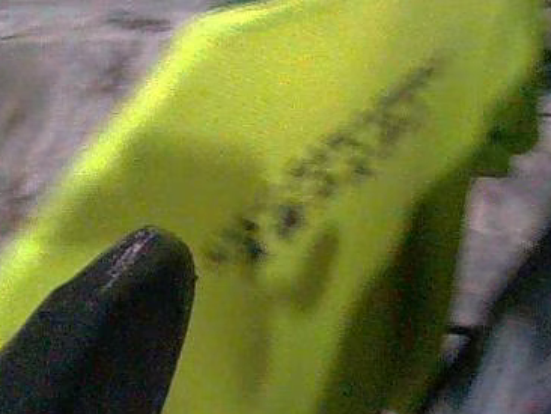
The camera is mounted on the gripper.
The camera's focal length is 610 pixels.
[request] From this vantage point, how far off is the spot at (222, 76)? No need to be exact.
[reply] In this image, the depth of the spot at (222, 76) is roughly 212 mm.
[request] depth of the spot at (73, 339)
No need to be exact.
[reply] Along the camera's viewing axis, the spot at (73, 339) is 70 mm out.
[request] What is the direct line distance between the spot at (369, 149) and the spot at (68, 395)? No need to be exact.
[reply] Measured point to point, the spot at (369, 149) and the spot at (68, 395) are 261 mm apart.
[request] How much distance separates the camera from the spot at (68, 395)? No need to be exact.
[reply] The camera depth at the spot at (68, 395) is 65 mm.
[request] What is the depth value of the spot at (318, 56)? No need to be exact.
[reply] The spot at (318, 56) sits 243 mm from the camera.
